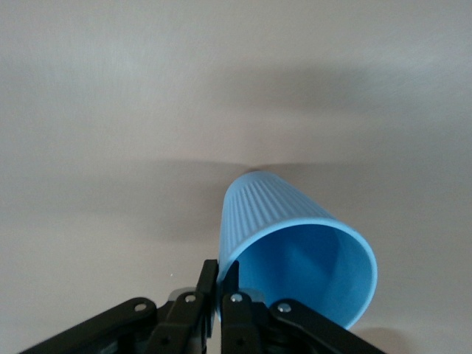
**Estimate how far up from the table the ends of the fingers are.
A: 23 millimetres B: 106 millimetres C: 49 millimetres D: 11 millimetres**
B: 106 millimetres

